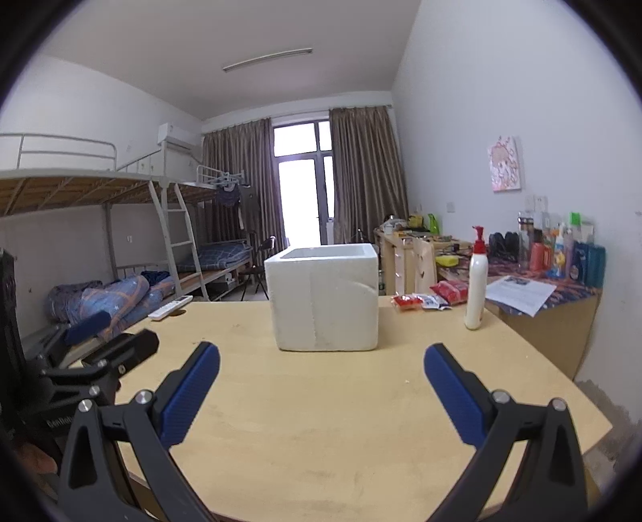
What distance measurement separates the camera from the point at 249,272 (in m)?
3.04

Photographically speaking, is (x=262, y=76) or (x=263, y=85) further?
(x=263, y=85)

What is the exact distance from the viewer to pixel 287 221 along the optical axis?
3980mm

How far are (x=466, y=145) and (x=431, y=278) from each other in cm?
123.8

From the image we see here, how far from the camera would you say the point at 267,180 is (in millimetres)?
3673

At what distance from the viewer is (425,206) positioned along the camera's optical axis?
8.640 ft

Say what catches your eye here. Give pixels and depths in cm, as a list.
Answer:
- wooden table (332, 410): 26.4 cm
- white pump bottle (476, 295): 39.2 cm
- white foam box (324, 297): 37.7 cm

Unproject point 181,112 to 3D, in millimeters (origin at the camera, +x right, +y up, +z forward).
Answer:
(-2320, 2663, 2927)

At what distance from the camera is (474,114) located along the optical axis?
3.820 ft

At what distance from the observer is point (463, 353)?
1.112 feet

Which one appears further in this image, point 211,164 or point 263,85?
point 211,164

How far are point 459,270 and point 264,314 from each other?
2.418 feet

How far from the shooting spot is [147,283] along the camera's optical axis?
1.55 meters

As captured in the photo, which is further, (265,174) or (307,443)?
(265,174)

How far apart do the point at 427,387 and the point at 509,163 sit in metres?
1.34

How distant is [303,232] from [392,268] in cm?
188.5

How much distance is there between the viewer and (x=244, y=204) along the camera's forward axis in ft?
11.21

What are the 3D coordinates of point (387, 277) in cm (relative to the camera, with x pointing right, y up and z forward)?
(72.6, -4.6, 263.5)
